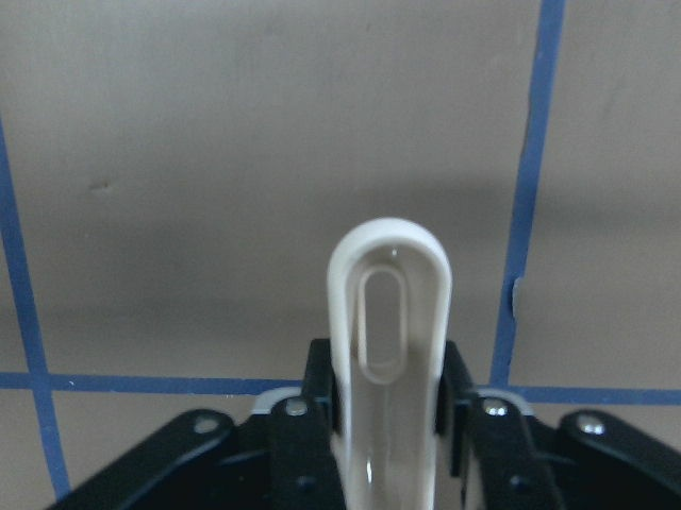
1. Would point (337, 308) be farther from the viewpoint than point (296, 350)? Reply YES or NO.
NO
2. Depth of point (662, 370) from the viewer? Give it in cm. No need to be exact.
25 centimetres
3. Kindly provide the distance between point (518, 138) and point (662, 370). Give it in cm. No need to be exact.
14 centimetres
